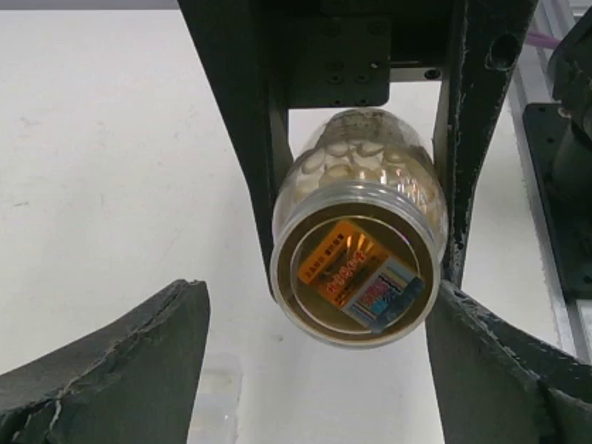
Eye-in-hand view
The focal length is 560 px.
### Sideways adjustment for the jar?
1cm to the right

### Find the distance between the jar and the camera.
[A] 7cm [B] 4cm [C] 13cm
[C] 13cm

